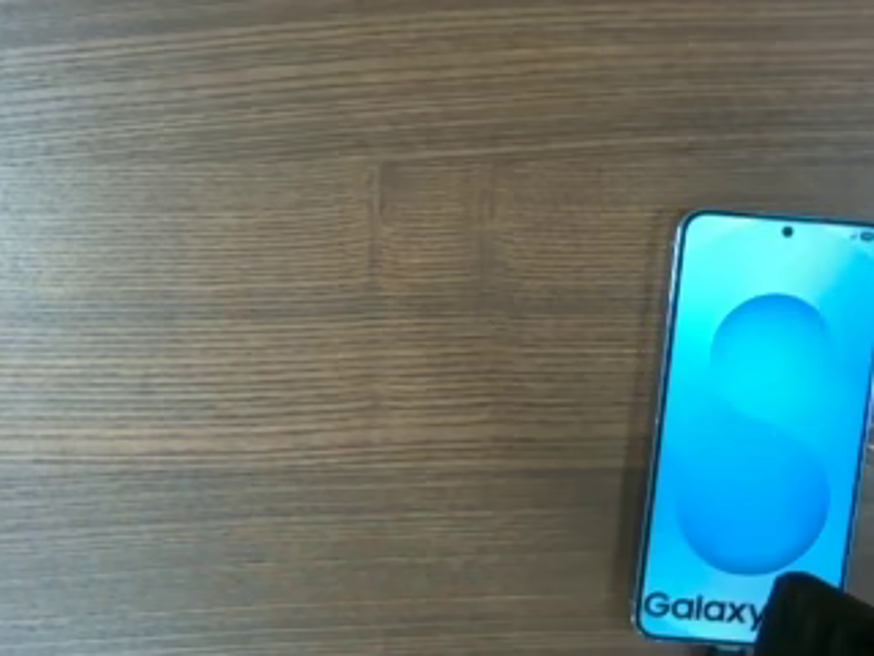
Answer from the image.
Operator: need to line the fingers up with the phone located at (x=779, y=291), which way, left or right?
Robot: right
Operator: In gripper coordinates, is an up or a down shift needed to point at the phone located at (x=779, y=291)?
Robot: down
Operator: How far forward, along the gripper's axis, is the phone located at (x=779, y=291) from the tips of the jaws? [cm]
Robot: 18.9
